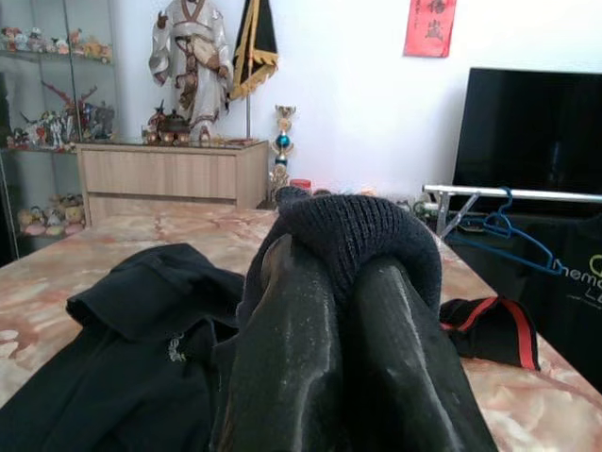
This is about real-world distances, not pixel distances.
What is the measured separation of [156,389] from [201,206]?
33.38 inches

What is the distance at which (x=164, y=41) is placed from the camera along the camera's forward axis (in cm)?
145.7

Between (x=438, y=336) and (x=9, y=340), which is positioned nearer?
(x=438, y=336)

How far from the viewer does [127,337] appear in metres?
0.359

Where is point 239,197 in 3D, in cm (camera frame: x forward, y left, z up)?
(128.2, 20.2, 9.3)

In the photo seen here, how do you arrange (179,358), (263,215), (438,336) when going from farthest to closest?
(263,215)
(179,358)
(438,336)

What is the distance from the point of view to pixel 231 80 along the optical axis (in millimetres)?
1582

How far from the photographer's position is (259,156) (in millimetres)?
1557

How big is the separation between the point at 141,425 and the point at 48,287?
39.1 centimetres

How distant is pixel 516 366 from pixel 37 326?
22.90 inches

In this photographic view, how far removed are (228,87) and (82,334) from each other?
54.62 inches

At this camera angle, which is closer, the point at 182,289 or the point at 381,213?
the point at 381,213

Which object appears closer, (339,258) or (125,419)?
(339,258)

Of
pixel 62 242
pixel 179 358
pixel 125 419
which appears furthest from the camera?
pixel 62 242

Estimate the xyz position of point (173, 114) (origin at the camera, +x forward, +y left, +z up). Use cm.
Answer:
(134.0, 44.2, 38.7)

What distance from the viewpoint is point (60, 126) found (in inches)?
66.97

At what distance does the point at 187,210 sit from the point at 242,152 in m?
0.309

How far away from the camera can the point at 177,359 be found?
38.0 cm

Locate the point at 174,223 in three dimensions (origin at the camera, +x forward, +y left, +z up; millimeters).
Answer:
(959, 313, 7)

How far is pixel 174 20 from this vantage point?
1.424 m

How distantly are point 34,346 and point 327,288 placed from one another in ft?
1.641

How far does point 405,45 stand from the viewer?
1600 millimetres

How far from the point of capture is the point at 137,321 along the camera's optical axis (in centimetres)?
36.2
